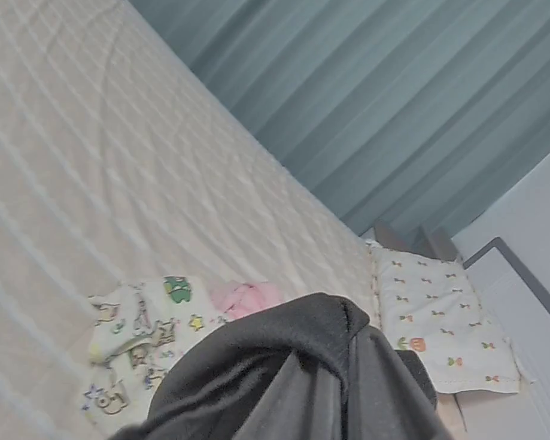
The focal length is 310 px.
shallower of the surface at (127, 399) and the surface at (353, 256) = surface at (127, 399)
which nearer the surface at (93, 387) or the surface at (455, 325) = surface at (93, 387)
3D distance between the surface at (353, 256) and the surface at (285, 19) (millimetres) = 1130
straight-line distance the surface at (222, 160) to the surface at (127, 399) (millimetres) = 719
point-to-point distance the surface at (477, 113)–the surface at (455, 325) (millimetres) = 1028
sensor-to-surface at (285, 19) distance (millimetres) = 1301
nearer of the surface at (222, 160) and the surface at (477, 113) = surface at (222, 160)
